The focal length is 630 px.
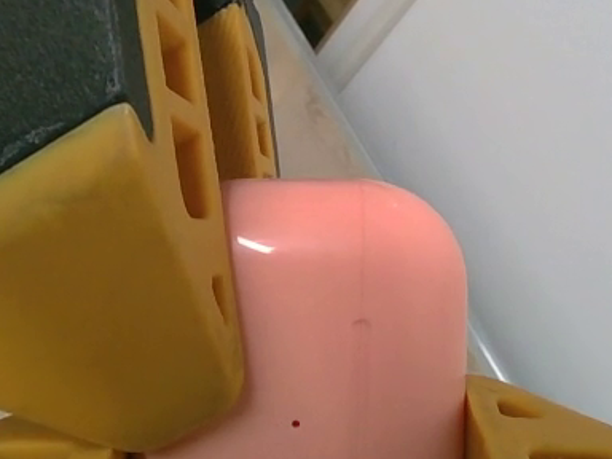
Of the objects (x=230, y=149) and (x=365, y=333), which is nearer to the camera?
(x=365, y=333)

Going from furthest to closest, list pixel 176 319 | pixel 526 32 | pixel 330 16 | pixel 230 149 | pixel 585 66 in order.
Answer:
1. pixel 330 16
2. pixel 526 32
3. pixel 585 66
4. pixel 230 149
5. pixel 176 319

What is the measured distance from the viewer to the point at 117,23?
0.051 metres

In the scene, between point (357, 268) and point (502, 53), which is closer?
point (357, 268)

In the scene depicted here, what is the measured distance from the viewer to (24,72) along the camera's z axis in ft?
0.160

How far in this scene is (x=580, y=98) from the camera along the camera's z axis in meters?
0.551

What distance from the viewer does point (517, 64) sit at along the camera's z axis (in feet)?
1.944

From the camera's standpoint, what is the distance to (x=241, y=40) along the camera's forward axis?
119 millimetres

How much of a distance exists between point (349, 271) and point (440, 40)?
2.063ft

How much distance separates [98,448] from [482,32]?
62.1 centimetres

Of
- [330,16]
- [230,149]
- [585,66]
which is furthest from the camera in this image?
[330,16]

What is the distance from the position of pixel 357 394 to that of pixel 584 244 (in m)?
0.545

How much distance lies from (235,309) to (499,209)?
1.928 feet

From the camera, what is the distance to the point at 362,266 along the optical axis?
0.256 ft

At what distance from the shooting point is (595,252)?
1.839ft

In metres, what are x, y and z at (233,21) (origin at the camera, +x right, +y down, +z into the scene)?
(-0.014, -0.040, 0.119)

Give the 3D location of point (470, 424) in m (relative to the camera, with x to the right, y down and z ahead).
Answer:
(0.021, 0.025, 0.084)

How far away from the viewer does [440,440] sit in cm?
8.2

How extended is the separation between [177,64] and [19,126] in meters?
0.025

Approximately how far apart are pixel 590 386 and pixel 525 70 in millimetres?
296

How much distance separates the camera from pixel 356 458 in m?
0.079

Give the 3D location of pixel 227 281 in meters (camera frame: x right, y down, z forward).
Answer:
(-0.009, 0.006, 0.072)
